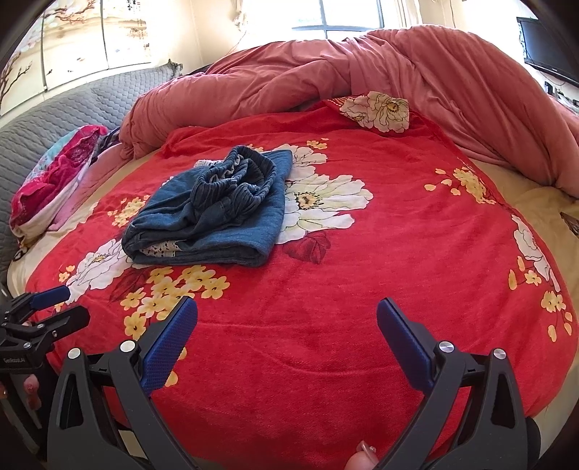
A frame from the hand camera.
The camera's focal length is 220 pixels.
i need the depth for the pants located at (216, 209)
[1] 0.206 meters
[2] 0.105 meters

1

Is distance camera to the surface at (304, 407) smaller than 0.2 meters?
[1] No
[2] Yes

2

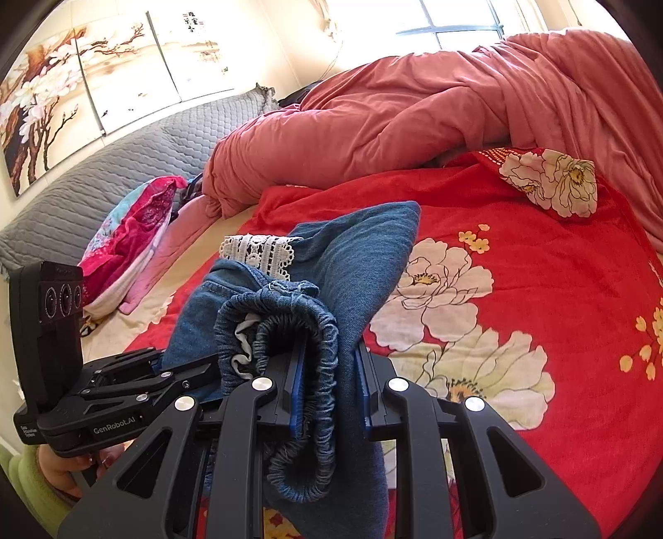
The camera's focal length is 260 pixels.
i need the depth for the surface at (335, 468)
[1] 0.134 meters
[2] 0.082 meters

2

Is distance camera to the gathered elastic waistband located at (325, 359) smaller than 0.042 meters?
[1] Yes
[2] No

2

